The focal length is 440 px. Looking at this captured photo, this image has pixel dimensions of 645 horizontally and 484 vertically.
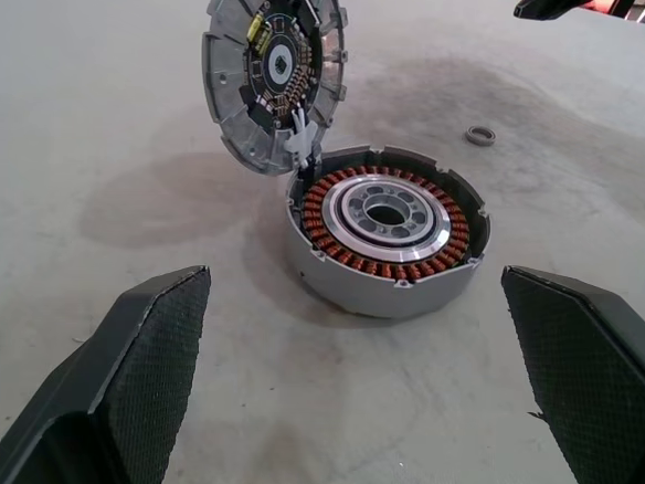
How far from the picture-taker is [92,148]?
249 millimetres

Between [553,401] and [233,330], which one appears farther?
[233,330]

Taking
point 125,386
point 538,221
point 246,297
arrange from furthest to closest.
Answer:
1. point 538,221
2. point 246,297
3. point 125,386

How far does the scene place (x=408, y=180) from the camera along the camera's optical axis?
21.4 centimetres

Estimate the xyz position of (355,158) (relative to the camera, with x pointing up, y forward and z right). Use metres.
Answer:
(0.042, 0.221, 0.017)

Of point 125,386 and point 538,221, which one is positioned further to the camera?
point 538,221

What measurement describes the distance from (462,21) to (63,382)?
0.513 meters

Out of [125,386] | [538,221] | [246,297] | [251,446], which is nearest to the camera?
[125,386]

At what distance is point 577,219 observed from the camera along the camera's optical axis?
0.247m

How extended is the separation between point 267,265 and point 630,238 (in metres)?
0.201

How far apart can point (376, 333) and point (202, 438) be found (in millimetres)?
77

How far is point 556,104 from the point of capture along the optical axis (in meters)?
0.354

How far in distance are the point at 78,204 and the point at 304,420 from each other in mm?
155

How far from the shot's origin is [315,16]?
18.3 centimetres

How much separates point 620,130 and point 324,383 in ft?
1.042

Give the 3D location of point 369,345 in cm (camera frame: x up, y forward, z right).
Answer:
(-4.2, 17.5, 1.9)

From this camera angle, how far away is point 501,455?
14.8 cm

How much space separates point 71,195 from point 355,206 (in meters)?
0.145

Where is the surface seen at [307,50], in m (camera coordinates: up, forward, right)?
(0.083, 0.187, -0.006)

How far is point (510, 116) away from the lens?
0.329m

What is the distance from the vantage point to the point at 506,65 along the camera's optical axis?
39.8cm

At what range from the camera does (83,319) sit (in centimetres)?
17.1

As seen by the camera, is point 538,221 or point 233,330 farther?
point 538,221
